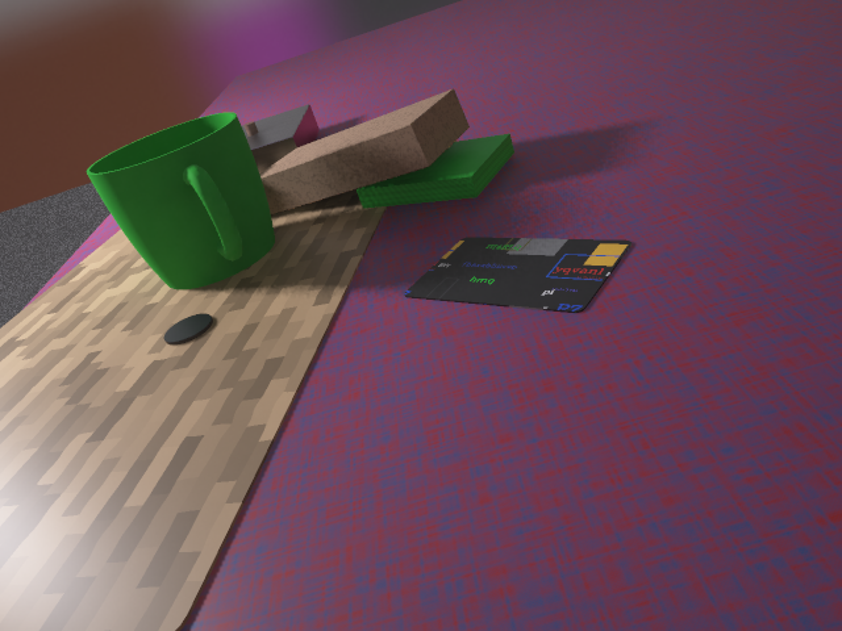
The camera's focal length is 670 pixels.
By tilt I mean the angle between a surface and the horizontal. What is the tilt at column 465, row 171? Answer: Roughly 1 degree
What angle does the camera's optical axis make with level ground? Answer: Roughly 29 degrees
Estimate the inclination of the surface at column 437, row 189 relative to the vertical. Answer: Roughly 0 degrees
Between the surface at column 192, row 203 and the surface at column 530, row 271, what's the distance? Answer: Roughly 18.2 cm
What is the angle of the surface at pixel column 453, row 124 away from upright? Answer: Roughly 9 degrees
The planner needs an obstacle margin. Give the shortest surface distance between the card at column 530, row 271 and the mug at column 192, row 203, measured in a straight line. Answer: Roughly 9.6 cm
